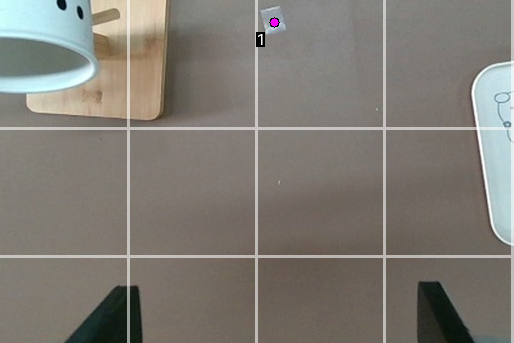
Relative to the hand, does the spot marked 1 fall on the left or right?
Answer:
left
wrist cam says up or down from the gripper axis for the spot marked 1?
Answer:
up
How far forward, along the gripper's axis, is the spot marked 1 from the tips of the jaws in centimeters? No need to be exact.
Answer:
around 40 cm
